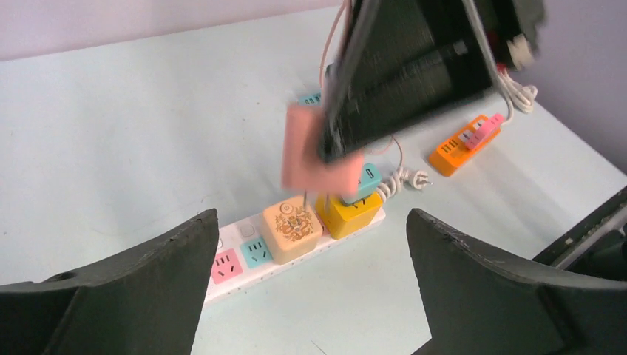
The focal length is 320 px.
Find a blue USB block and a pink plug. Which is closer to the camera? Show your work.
Blue USB block: pixel (371, 177), depth ≈ 35.2 cm
Pink plug: pixel (489, 127), depth ≈ 51.6 cm
Comparison: 35.2 < 51.6
Answer: blue USB block
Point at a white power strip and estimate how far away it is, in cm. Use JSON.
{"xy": [245, 265], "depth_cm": 38.1}
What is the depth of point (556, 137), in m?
0.654
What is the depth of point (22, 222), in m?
0.396
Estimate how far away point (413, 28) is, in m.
0.123
